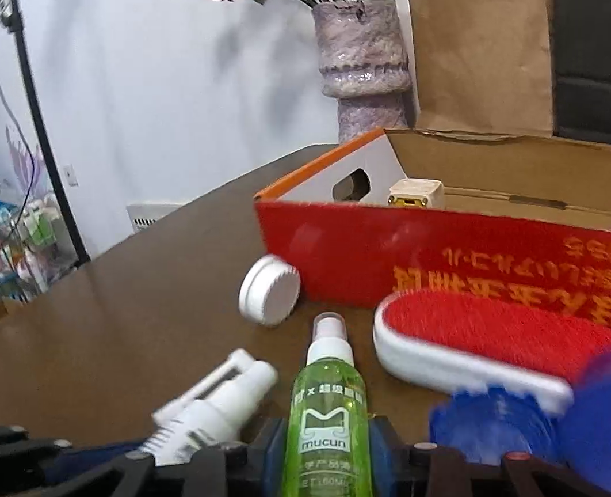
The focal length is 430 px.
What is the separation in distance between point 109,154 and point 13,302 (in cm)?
114.2

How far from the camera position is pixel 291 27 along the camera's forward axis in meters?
0.720

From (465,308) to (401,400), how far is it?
0.055 m

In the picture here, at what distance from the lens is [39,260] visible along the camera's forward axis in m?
1.561

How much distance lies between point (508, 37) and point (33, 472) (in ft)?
2.022

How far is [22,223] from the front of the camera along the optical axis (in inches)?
56.18

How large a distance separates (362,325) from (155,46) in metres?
0.965

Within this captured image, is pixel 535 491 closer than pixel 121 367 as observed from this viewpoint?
Yes

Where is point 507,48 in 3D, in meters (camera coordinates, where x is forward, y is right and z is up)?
(0.471, 0.251, 0.272)

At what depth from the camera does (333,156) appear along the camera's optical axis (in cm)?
34.2

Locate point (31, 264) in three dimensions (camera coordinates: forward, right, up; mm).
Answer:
(1513, -1127, -13)

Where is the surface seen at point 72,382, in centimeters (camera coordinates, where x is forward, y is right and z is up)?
(24.6, -15.8, -8.2)

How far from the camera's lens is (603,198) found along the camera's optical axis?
33.8 centimetres

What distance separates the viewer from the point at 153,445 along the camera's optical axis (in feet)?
0.480

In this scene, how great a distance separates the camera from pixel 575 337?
0.163 metres

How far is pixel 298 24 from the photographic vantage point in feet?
2.331

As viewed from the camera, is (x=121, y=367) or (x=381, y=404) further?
(x=121, y=367)

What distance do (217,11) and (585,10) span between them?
0.689 metres

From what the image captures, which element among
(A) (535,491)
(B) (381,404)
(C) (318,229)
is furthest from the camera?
(C) (318,229)

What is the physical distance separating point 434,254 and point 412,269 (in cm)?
1.6

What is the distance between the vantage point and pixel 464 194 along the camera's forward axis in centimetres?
41.5

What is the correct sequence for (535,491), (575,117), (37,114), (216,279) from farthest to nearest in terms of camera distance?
(37,114), (575,117), (216,279), (535,491)

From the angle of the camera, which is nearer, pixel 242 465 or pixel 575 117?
pixel 242 465
